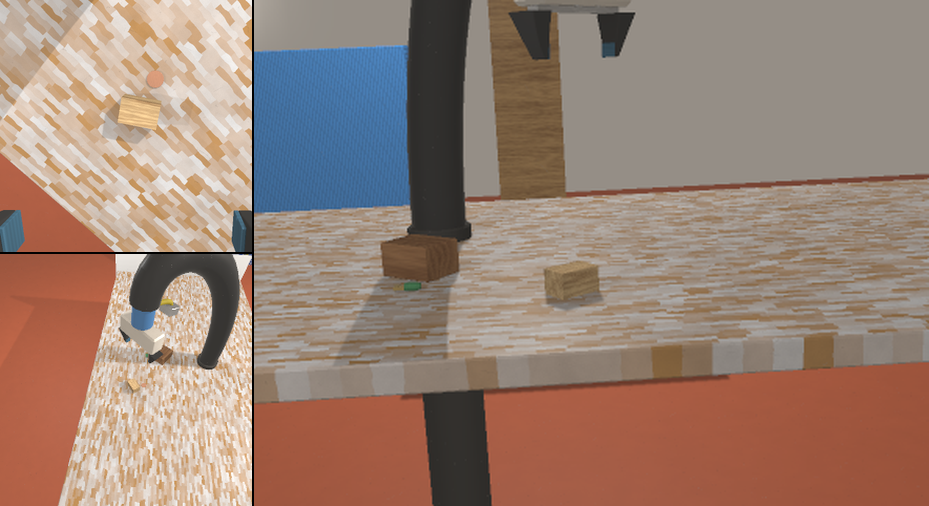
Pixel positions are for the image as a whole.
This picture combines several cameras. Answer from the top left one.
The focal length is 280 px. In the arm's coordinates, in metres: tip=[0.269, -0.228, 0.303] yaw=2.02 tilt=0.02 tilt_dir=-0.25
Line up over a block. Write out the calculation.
Block: pixel (139, 111)
Going straight down, the gripper lands at: (153, 118)
Offset right in the picture ≈ -0.018 m
Offset up in the picture ≈ 0.009 m
Picture right, in the arm's axes = (cos(yaw), sin(yaw)) = (cos(2.02), sin(2.02)) = (-0.434, 0.901)
Picture up, in the arm's axes = (-sin(yaw), cos(yaw)) = (-0.901, -0.434)
Move = offset right × picture right + offset up × picture up = -0.018 × (-0.434, 0.901) + 0.009 × (-0.901, -0.434) = (0.000, -0.020) m
Target = tip + move = (0.269, -0.228) + (0.000, -0.020) = (0.269, -0.248) m
Distance to move = √(0.000² + (-0.020)²) = 0.02000 m
Lined up already (within 0.02 m)? 0.02000 ≥ 0.02, so no
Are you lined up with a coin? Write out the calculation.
Coin: pixel (155, 79)
Going straight down, the gripper lands at: (153, 118)
Offset right in the picture ≈ 0.000 m
Offset up in the picture ≈ 0.046 m
Picture right, in the arm's axes = (cos(yaw), sin(yaw)) = (cos(2.02), sin(2.02)) = (-0.434, 0.901)
Picture up, in the arm's axes = (-sin(yaw), cos(yaw)) = (-0.901, -0.434)
Move = offset right × picture right + offset up × picture up = 0.000 × (-0.434, 0.901) + 0.046 × (-0.901, -0.434) = (-0.041, -0.020) m
Target = tip + move = (0.269, -0.228) + (-0.041, -0.020) = (0.228, -0.248) m
Distance to move = √((-0.041)² + (-0.020)²) = 0.046 m
Lined up (within 0.02 m)? 0.046 ≥ 0.02, so no
